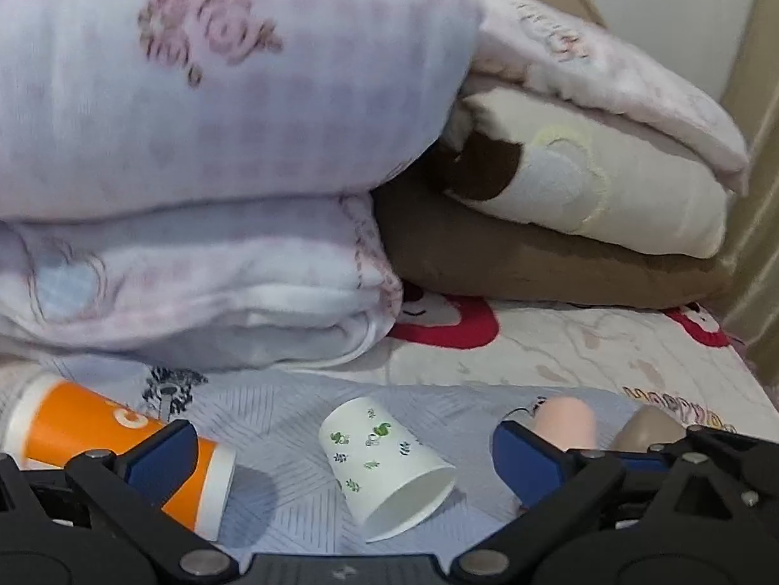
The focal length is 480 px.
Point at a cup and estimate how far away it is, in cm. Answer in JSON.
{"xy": [393, 479], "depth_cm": 25.9}
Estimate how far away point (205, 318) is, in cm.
33.3
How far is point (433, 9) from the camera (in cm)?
25.8
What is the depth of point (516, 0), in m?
0.41
